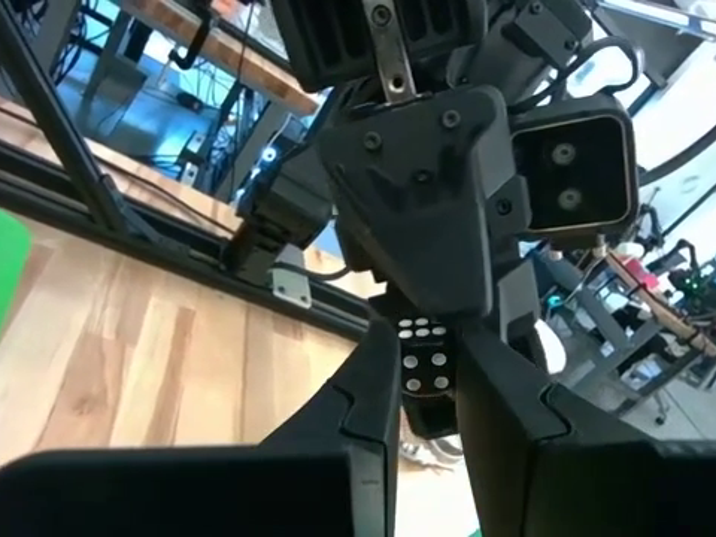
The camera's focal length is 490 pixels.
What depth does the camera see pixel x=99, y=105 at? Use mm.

Pixel x=99, y=105 has a depth from the camera of 2405 mm.

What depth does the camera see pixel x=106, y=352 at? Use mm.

Pixel x=106, y=352 has a depth from the camera of 405 mm.

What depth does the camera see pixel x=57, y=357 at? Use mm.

Pixel x=57, y=357 has a depth from the camera of 376 mm.

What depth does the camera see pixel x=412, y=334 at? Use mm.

Pixel x=412, y=334 has a depth from the camera of 121 mm.

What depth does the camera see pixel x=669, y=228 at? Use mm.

Pixel x=669, y=228 has a depth from the camera of 3710 mm.

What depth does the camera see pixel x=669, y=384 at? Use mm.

Pixel x=669, y=384 has a depth from the camera of 3458 mm.

